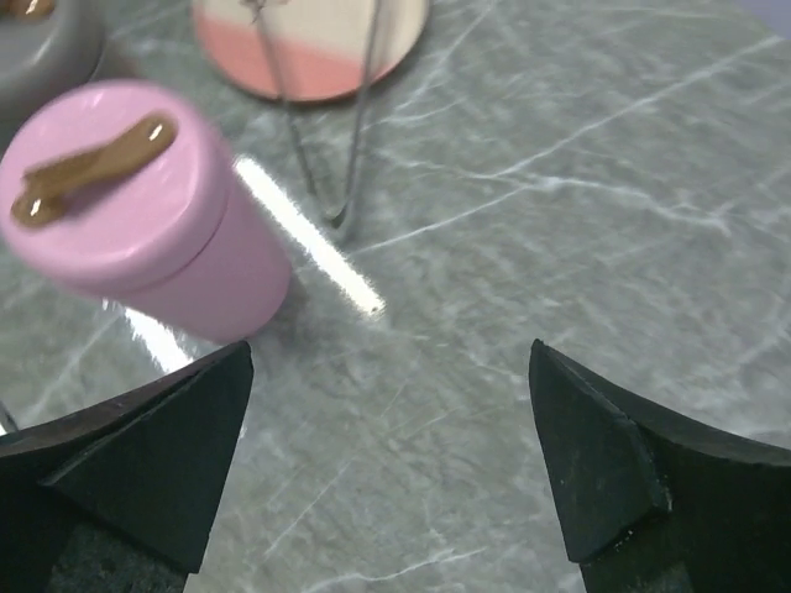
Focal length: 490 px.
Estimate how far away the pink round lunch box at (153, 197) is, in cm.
23.8
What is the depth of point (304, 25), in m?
0.436
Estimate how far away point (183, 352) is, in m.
0.366
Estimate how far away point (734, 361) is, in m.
0.369
